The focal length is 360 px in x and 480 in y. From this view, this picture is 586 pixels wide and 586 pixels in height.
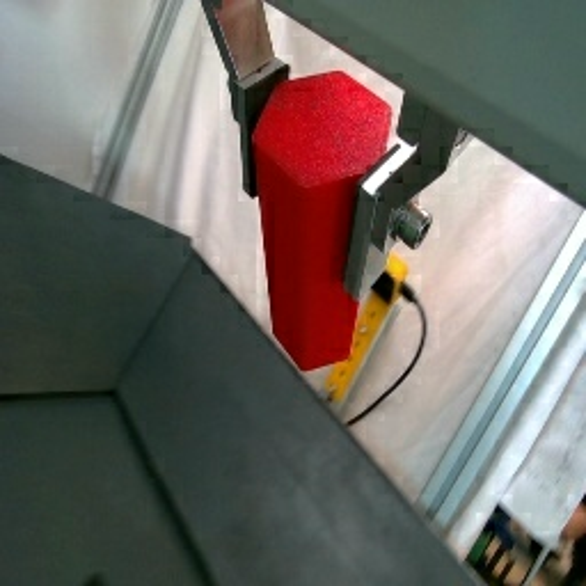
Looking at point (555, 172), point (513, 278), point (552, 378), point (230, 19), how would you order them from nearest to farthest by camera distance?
1. point (555, 172)
2. point (230, 19)
3. point (552, 378)
4. point (513, 278)

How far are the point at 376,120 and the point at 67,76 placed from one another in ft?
3.201

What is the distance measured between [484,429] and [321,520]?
21.6 cm

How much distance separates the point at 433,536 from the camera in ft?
1.288

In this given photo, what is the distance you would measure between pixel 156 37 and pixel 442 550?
3.218 ft

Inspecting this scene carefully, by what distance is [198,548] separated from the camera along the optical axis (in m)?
0.387

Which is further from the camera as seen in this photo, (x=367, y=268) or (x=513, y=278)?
(x=513, y=278)

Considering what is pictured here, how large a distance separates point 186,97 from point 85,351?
553 millimetres

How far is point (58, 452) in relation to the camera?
0.385 metres

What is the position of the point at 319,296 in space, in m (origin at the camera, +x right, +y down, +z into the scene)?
(0.015, 0.000, 0.158)

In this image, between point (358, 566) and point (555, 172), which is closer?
point (555, 172)

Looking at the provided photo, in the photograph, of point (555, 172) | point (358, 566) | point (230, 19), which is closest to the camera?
point (555, 172)

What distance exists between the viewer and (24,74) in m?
0.797

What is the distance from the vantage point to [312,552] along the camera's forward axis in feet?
1.259

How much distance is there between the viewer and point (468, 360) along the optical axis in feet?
1.588

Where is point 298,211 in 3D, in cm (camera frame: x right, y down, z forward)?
(0.5, -2.3, 13.1)

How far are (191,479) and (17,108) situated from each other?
2.612 ft

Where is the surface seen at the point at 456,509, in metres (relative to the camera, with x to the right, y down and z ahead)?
(0.208, 0.196, 0.434)

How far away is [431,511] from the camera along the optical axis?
0.446m

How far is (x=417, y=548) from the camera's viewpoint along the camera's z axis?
15.21 inches

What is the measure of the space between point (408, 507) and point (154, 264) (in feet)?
1.450

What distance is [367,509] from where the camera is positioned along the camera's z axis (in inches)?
16.06

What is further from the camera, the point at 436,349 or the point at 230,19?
the point at 436,349
